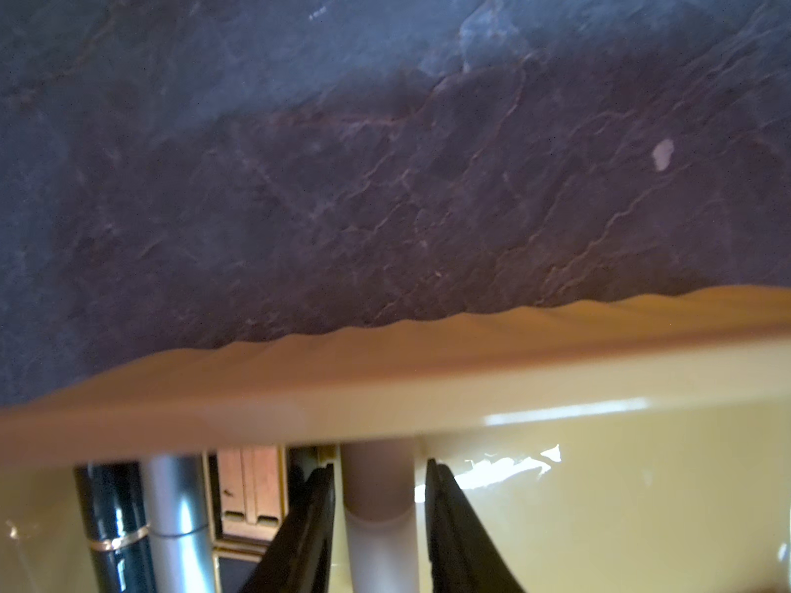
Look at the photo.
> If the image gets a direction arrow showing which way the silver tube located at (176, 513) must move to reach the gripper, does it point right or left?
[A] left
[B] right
[B] right
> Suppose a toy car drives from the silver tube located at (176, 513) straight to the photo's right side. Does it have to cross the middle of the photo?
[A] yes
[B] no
[A] yes
